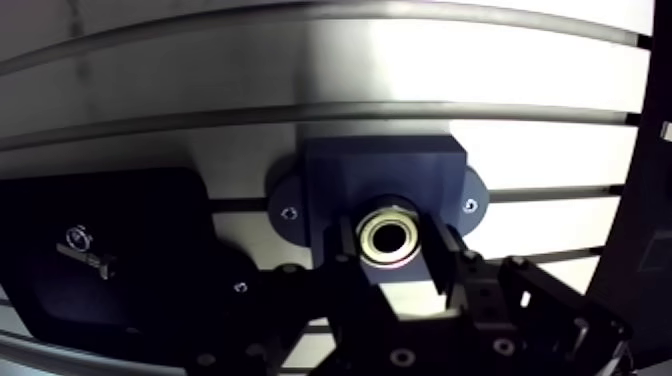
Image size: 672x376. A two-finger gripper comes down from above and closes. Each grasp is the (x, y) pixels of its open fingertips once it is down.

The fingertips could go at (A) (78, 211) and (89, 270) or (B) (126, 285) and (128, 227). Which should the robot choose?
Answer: A

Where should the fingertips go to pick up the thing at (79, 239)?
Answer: [[84, 212], [86, 270]]

